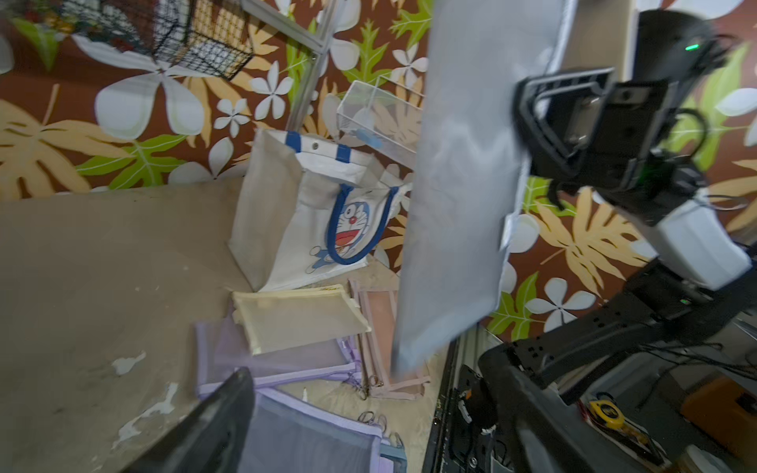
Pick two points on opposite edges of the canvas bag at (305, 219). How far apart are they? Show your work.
Actual size ≈ 28.6 cm
Endpoints: (238, 201), (379, 239)
Size in pixels = √((379 − 238)² + (239 − 201)²) = 146 px
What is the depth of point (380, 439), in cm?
35.6
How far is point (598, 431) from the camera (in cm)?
62.7
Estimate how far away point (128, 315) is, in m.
0.350
